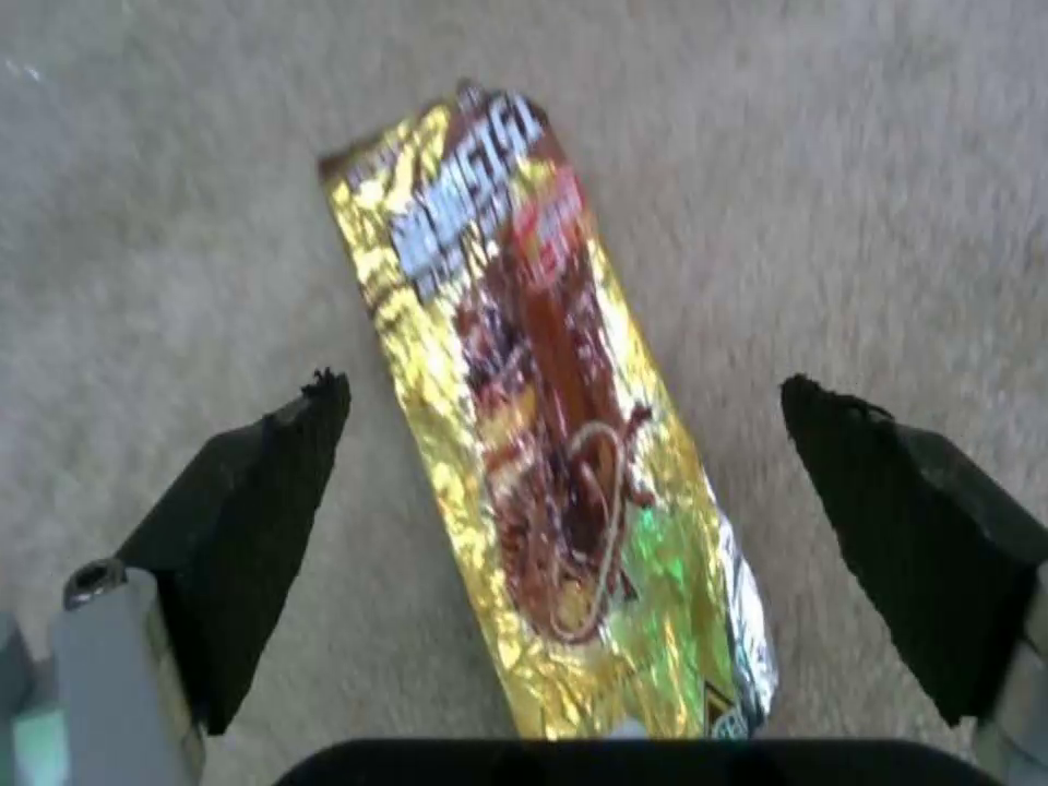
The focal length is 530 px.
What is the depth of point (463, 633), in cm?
15.2
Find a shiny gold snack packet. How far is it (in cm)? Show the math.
Pixel: (612, 591)
Endpoints: (429, 474), (663, 386)
Span in pixels = sqrt((663 - 429)**2 + (474 - 386)**2) = 250 px
Real span ~ 6.9 cm
Depth = focal length * real span / span in pixels = 530 * 6.9 / 250 = 14.6 cm
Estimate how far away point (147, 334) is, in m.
0.17
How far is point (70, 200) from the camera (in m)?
0.17
